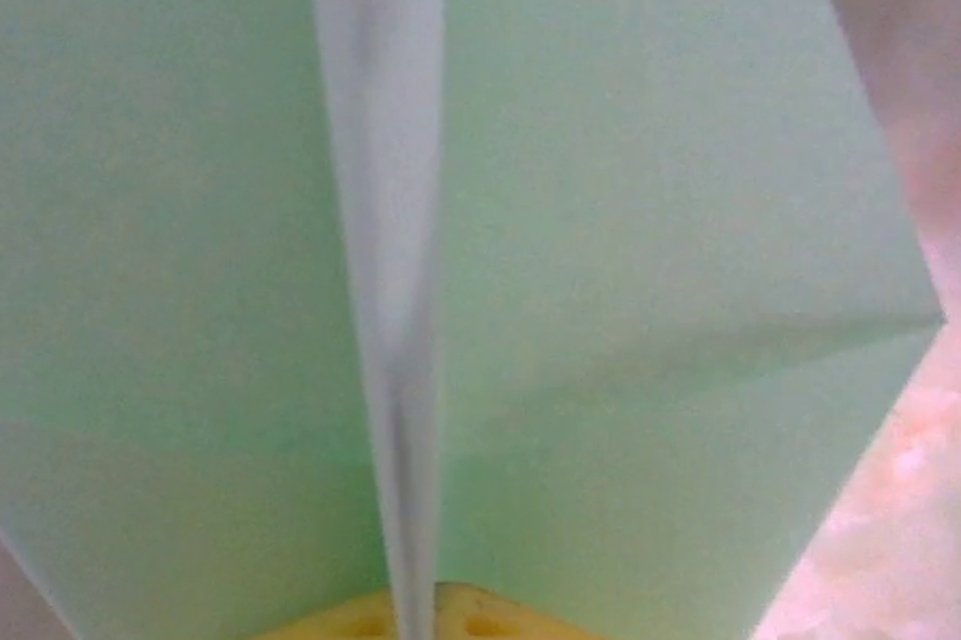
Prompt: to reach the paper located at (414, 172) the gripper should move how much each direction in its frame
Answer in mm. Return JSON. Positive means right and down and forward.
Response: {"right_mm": -2, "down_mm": -41, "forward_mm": 20}

